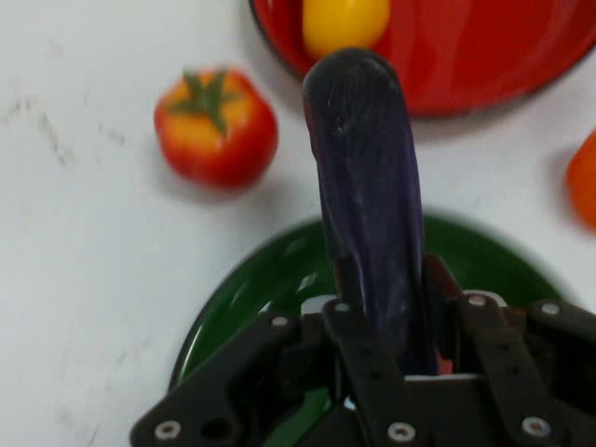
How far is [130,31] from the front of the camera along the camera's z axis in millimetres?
398

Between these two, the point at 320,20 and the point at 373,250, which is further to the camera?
the point at 320,20

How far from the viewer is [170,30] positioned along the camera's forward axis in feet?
1.295

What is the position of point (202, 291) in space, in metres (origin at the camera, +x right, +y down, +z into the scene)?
(-0.055, 0.039, 0.322)

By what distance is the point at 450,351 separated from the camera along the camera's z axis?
15.6 centimetres

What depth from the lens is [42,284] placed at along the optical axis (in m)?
0.333

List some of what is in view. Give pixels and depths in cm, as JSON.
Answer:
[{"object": "tomato", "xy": [216, 125], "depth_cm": 29.4}, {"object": "dark purple eggplant", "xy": [368, 185], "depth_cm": 18.4}]

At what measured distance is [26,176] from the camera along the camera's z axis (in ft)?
1.189

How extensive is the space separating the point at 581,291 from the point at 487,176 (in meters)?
0.080

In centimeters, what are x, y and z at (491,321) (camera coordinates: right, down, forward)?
(4.6, 2.4, 13.7)

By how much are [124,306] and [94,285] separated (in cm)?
2.3

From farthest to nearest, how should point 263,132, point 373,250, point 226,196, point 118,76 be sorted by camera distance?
point 118,76
point 226,196
point 263,132
point 373,250

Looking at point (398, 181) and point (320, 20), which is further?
point (320, 20)

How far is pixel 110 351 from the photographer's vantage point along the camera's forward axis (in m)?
0.314

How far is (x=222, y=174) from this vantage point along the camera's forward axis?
30.3cm

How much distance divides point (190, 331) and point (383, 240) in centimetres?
16.4

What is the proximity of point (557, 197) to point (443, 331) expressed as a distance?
0.647 feet

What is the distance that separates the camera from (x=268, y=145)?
313mm
